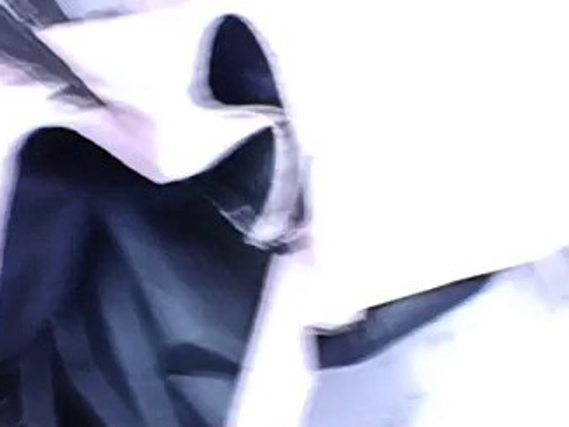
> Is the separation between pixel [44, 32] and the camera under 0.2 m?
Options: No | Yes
Yes
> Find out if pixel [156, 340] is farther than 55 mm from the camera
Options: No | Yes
Yes
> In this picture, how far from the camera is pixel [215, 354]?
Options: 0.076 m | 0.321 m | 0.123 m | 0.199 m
0.123 m
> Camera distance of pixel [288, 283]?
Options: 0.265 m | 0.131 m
0.131 m
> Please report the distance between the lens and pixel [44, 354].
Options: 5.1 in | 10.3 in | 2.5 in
5.1 in
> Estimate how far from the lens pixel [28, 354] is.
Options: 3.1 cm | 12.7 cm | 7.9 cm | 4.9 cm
12.7 cm
